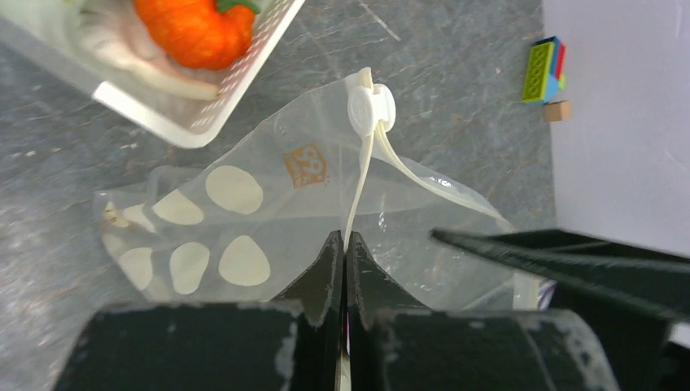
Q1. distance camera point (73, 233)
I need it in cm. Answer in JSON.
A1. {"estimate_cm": 25.3}

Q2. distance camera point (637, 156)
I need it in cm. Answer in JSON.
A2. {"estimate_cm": 56.9}

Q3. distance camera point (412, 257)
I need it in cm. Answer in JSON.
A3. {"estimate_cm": 44.7}

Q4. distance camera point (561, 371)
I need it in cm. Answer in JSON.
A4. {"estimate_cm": 3.0}

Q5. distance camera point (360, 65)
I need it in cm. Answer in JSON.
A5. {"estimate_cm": 38.6}

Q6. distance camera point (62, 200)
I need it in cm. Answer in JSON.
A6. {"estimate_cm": 24.8}

